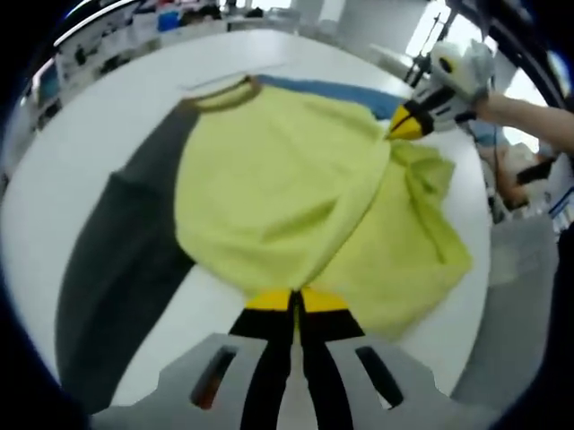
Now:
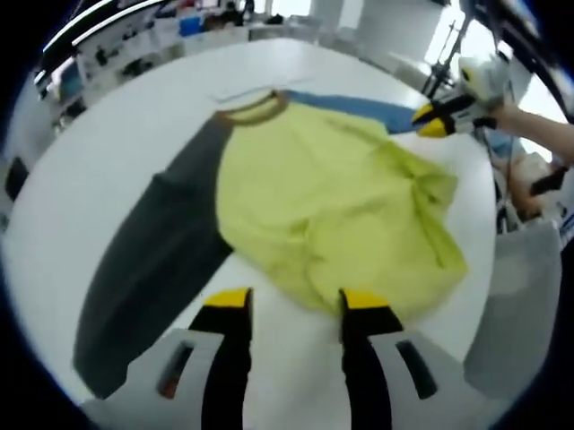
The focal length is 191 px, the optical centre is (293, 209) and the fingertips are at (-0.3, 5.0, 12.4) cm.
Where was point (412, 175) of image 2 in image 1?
[404, 161]
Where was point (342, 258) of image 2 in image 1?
[330, 263]
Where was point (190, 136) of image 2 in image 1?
[153, 127]
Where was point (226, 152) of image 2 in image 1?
[190, 143]
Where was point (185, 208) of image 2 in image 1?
[141, 211]
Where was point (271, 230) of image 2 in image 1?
[241, 234]
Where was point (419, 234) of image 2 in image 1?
[415, 227]
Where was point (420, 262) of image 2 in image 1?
[418, 259]
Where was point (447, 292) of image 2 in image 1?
[448, 290]
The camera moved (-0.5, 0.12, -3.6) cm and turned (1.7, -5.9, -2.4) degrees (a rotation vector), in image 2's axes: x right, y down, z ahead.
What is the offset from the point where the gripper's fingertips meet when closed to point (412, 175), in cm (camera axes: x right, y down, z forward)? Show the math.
Match in image 1: (404, 161)
Lens distortion: too large to triangulate
Depth by eye ≈ 22.0 cm
Right of the camera ≈ 16.0 cm
Down from the camera ≈ -4.6 cm
Offset = (right, down, depth) − fingertips = (16.0, -4.6, 22.0) − (-0.3, 5.0, 12.4) = (16.3, -9.6, 9.6) cm
Between the fingers? no
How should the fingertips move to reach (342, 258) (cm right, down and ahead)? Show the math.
Match in image 1: (330, 263)
Lens distortion: small
Without the rotation = (330, 263) rotated by (-1.7, 5.9, 2.4) degrees = (349, 273)
Shift in y = 273 − 258 = 15 px
Pixels from centre = 273 − 209 = 64 px
Depth = (focal length × move down − pixels from centre × move ahead) / shift = (191 × 0.12 − 64 × (-3.6)) / 15 = (22.92 − (-230.4)) / 15 = 253.32 / 15 = 16.9 cm
Right of the camera ≈ 4.5 cm
Down from the camera ≈ 4.6 cm
Offset = (right, down, depth) − fingertips = (4.5, 4.6, 16.9) − (-0.3, 5.0, 12.4) = (4.8, -0.4, 4.5) cm
Between the fingers? no
